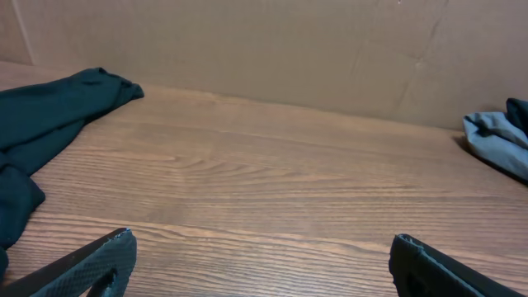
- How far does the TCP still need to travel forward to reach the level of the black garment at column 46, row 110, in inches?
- 11.6 in
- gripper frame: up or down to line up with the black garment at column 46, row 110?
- down
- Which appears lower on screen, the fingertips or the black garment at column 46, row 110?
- the fingertips
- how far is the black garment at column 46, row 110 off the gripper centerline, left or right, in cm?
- 31.2 cm to the left
